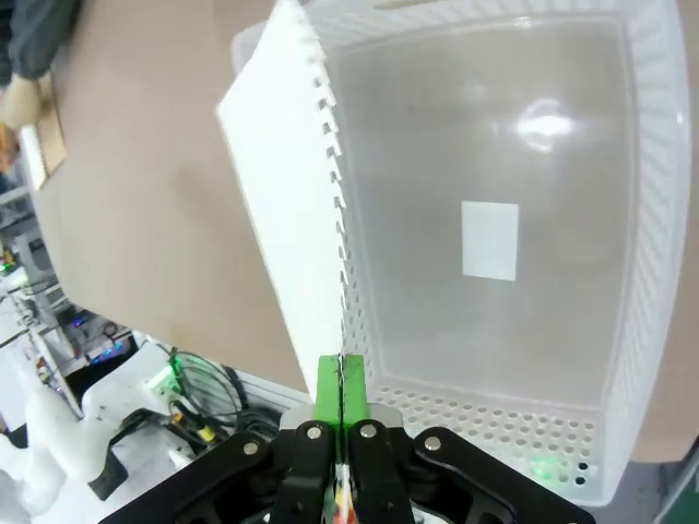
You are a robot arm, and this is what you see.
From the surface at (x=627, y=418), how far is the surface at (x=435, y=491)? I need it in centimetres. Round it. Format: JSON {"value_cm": 15}
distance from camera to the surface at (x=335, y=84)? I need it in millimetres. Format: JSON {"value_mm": 246}
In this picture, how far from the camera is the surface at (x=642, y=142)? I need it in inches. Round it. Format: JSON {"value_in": 6}
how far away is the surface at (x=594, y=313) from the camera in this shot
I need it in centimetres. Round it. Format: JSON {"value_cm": 22}
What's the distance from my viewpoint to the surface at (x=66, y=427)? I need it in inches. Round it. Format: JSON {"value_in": 27}
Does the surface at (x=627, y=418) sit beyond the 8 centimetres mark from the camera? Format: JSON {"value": true}
